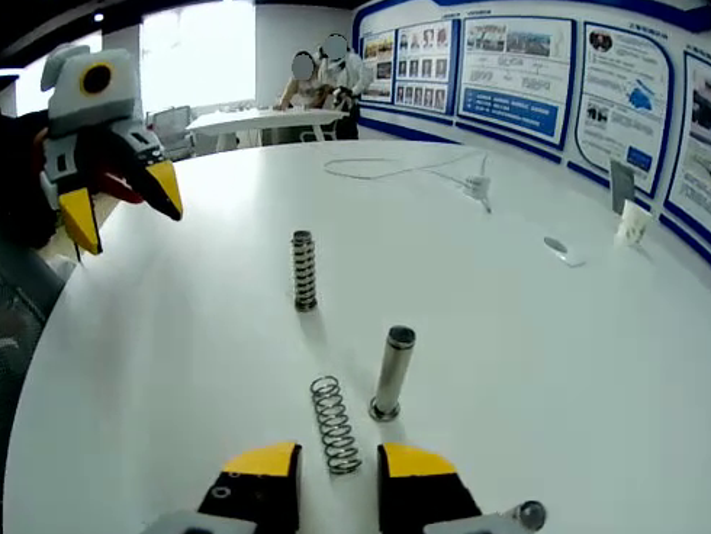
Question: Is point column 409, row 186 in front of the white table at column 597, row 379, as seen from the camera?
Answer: no

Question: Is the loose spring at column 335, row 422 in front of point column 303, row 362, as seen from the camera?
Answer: yes

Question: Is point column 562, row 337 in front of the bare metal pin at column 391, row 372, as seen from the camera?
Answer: no

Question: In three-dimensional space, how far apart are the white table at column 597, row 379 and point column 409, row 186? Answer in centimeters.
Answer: 39.8 cm

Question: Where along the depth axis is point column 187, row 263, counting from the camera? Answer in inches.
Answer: 10.3 in

